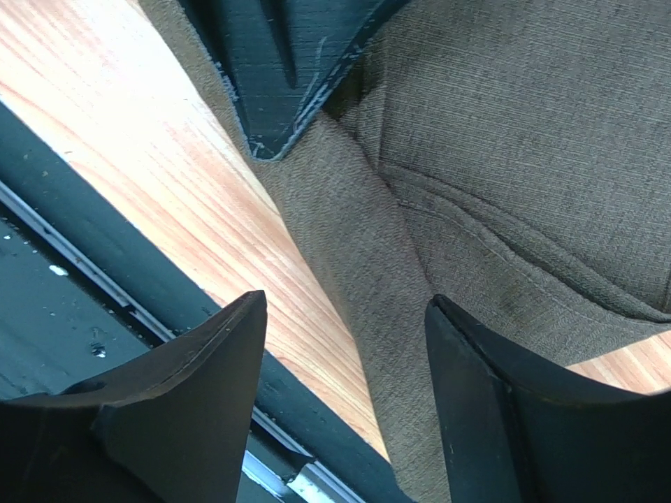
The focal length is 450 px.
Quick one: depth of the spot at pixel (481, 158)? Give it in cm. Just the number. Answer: 19.6
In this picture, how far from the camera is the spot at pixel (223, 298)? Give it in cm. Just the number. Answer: 21.4
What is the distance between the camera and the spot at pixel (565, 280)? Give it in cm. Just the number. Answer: 21.4
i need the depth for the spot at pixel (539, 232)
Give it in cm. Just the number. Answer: 20.7
